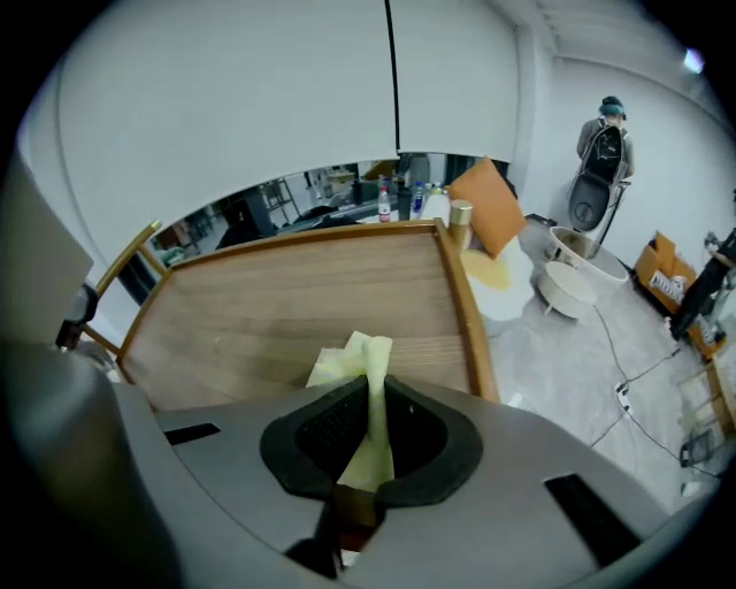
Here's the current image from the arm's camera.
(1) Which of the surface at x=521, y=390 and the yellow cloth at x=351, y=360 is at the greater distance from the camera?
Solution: surface at x=521, y=390
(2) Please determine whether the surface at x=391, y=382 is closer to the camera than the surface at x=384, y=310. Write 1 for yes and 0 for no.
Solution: 1
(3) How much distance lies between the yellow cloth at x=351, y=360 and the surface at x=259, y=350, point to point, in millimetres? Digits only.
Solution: 90
